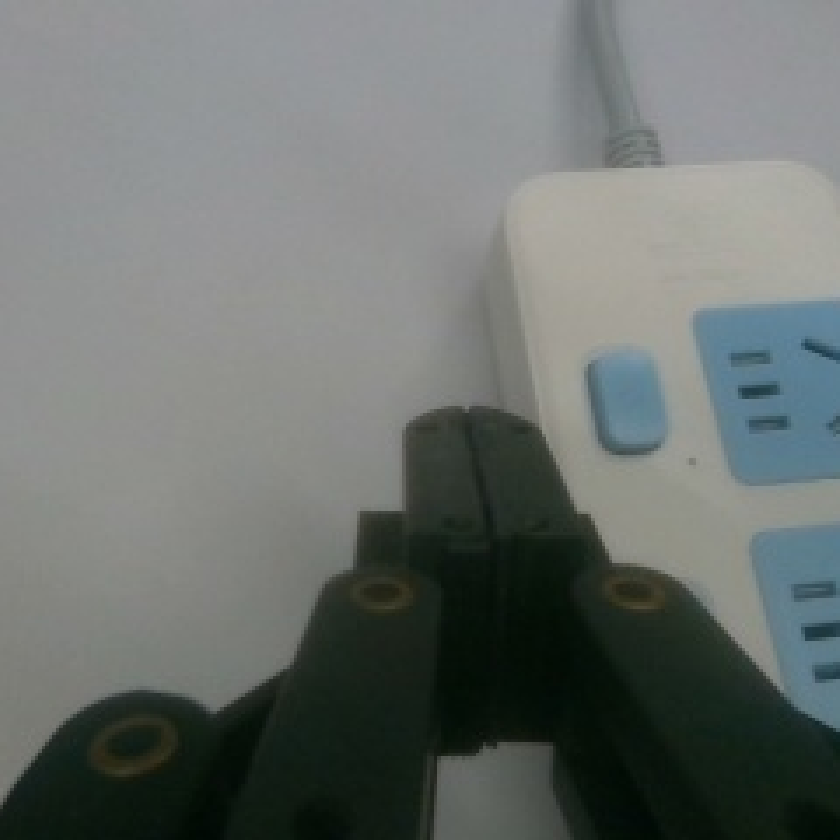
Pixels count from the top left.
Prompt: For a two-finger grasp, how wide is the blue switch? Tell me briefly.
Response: I'd say 0.5 inches.

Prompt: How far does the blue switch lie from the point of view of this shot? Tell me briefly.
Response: Close to 5.3 inches.

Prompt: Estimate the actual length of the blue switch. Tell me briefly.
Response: I'd say 0.8 inches.

